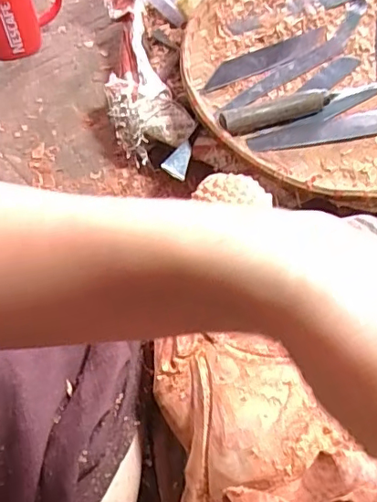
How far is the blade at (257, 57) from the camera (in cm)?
51.1
